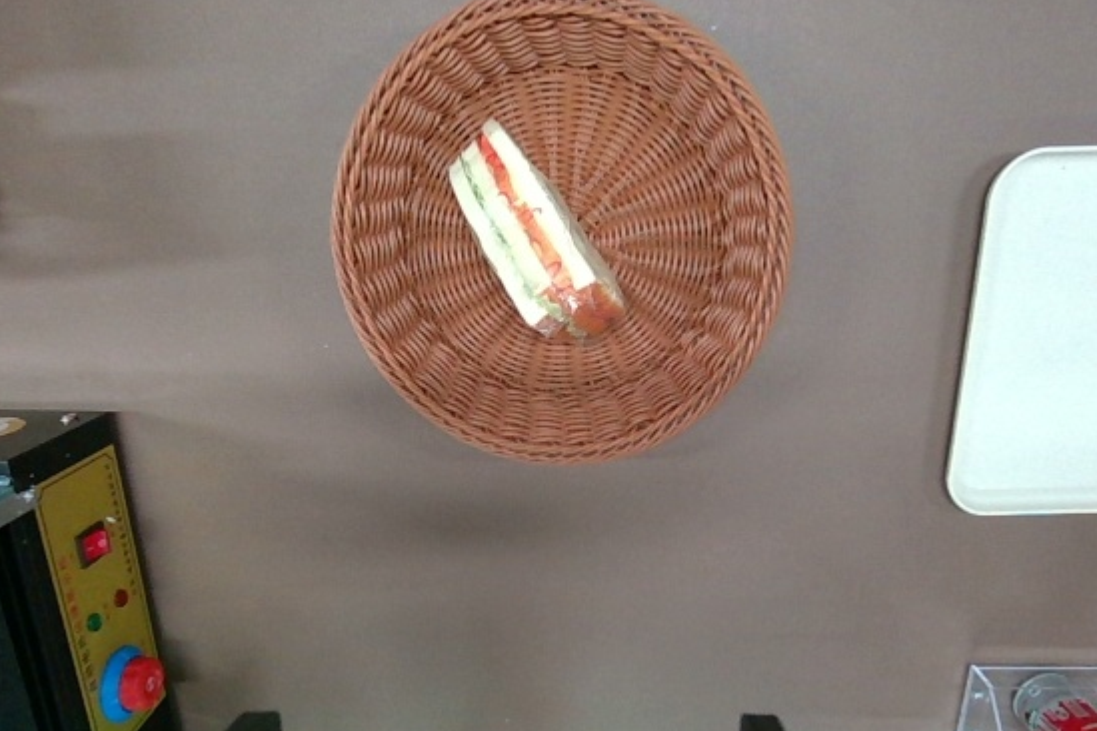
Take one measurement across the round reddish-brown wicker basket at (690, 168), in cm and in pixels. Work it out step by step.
Actual size ≈ 29.0 cm
Edges: (332, 225), (792, 225)
Apparent size = 792 - 332 = 460 px
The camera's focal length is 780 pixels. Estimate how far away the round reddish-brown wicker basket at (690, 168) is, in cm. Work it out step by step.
Distance from the camera = focal length * actual size / apparent size = 780 * 29.0 / 460 = 49.2 cm
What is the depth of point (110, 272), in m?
0.557
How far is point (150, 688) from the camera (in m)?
0.618
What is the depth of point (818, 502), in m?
0.611
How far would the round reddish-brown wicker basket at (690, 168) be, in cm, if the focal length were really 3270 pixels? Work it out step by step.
Distance from the camera = focal length * actual size / apparent size = 3270 * 29.0 / 460 = 206.2 cm
